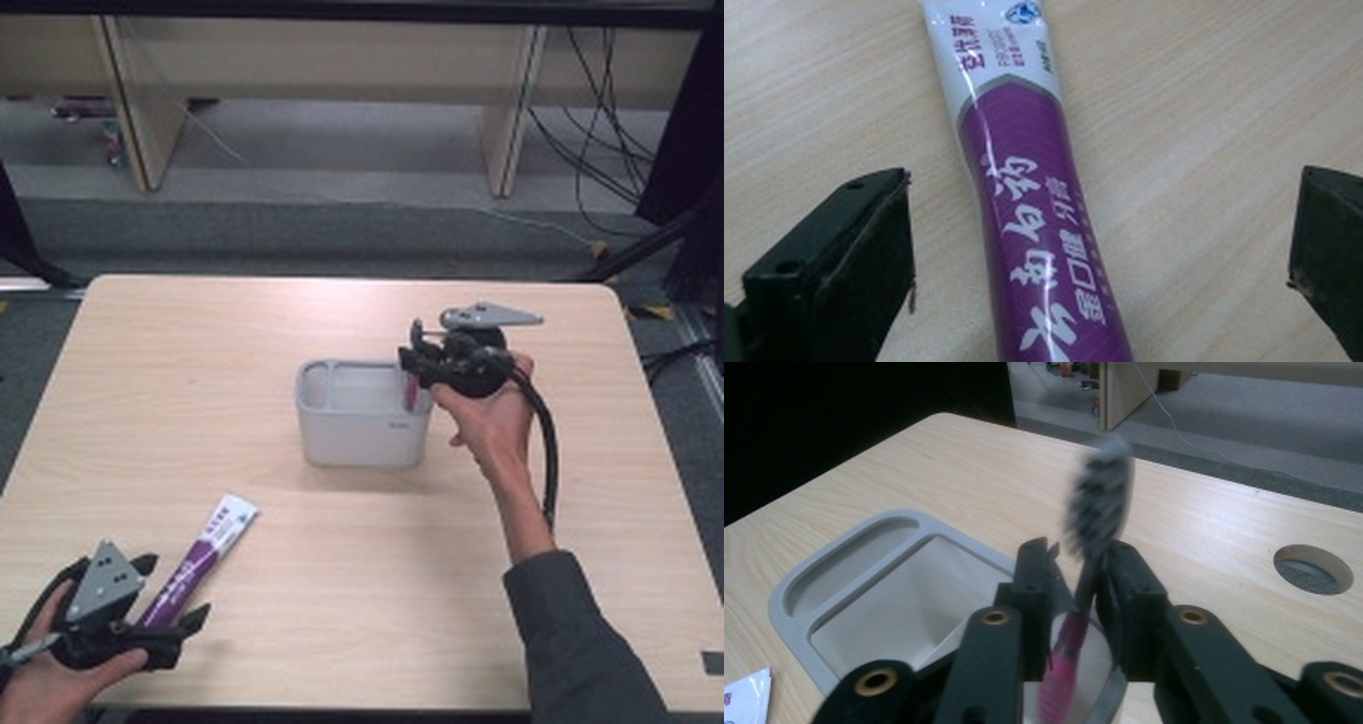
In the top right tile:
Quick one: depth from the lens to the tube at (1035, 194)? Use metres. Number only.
0.122

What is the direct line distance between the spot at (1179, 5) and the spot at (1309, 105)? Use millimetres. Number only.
64

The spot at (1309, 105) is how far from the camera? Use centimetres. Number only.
16.9

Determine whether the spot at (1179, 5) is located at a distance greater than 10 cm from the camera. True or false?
true

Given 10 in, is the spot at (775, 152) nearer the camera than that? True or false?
true

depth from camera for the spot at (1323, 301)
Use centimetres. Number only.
8.5

